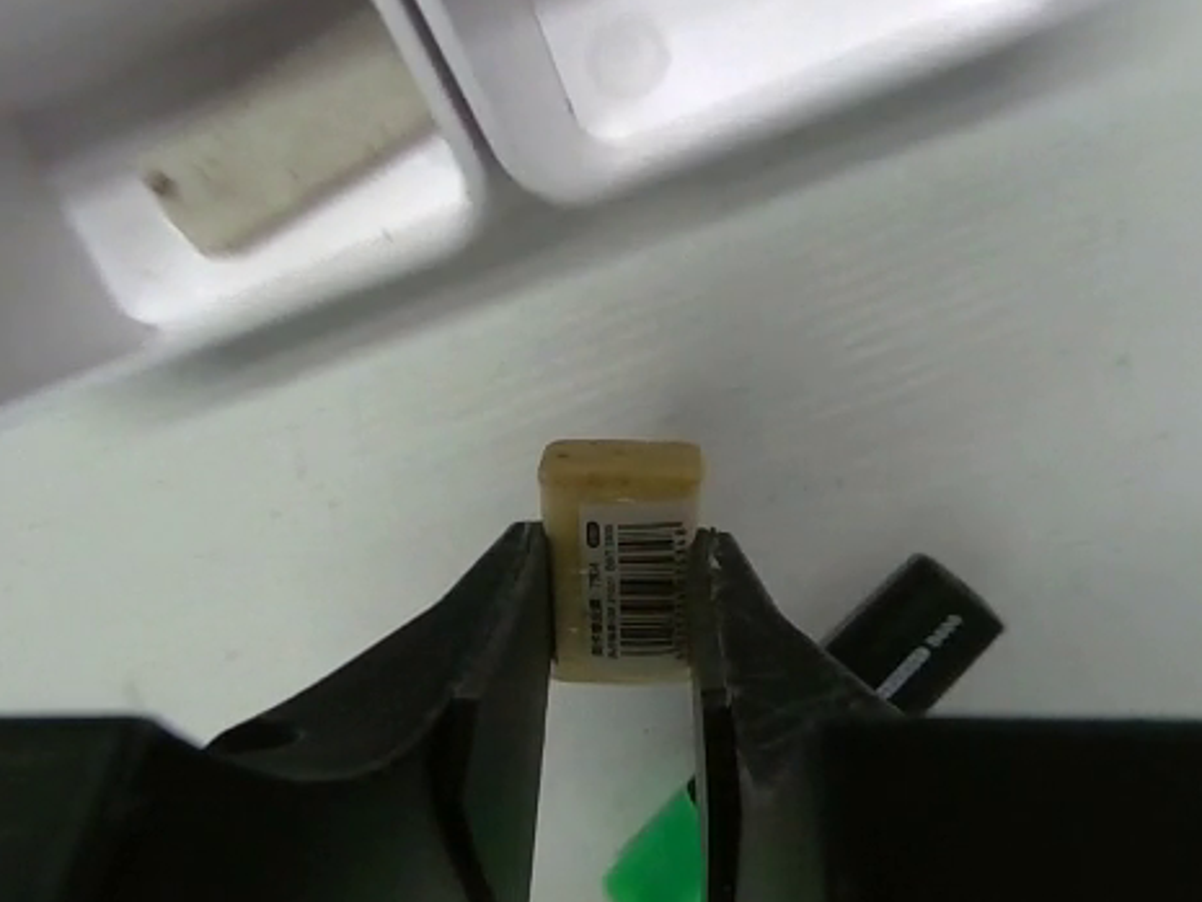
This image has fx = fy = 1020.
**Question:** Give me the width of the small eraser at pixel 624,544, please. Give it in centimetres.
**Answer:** 1.8 centimetres

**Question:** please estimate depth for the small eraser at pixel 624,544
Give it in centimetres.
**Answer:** 13.3 centimetres

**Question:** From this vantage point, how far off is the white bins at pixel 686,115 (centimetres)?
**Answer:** 18.2 centimetres

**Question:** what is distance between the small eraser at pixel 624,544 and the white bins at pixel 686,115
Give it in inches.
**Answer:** 3.4 inches

